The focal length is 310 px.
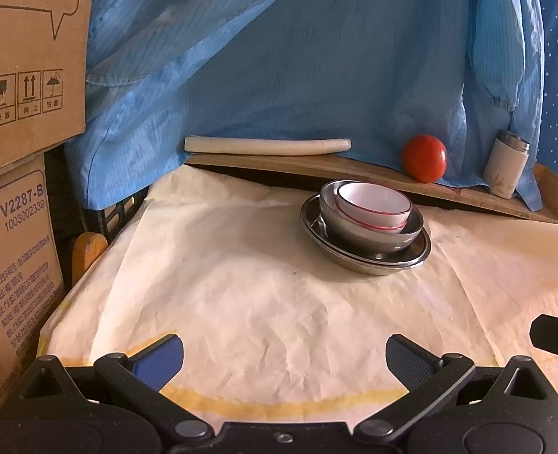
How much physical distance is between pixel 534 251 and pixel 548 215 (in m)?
0.089

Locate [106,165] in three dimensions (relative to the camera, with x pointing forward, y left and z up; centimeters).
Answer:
(26.2, 16.3, 6.1)

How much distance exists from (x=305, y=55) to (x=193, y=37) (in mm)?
217

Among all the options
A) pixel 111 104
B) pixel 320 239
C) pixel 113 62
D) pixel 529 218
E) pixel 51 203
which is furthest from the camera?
pixel 529 218

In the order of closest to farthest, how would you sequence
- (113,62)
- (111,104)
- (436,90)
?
1. (113,62)
2. (111,104)
3. (436,90)

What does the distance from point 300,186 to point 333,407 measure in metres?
0.311

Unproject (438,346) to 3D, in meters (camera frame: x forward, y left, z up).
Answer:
(0.248, -0.148, -0.107)

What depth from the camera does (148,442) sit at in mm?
48

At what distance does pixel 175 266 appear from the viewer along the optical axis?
297mm

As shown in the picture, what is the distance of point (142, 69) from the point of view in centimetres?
19.7

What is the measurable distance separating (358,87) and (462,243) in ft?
0.897

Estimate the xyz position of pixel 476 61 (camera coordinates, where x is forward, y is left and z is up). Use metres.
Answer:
(0.304, -0.250, 0.219)

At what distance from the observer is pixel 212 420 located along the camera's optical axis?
0.174 meters

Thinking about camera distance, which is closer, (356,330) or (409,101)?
(356,330)

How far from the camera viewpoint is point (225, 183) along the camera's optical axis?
0.422 metres

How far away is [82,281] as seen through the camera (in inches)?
8.87

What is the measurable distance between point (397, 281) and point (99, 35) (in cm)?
37.0

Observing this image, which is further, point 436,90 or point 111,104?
point 436,90

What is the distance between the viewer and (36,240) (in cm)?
19.4

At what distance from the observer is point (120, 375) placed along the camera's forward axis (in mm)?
73

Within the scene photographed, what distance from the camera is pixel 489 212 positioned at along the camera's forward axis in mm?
429

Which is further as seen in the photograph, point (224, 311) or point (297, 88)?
point (297, 88)

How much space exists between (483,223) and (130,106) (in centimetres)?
50.7
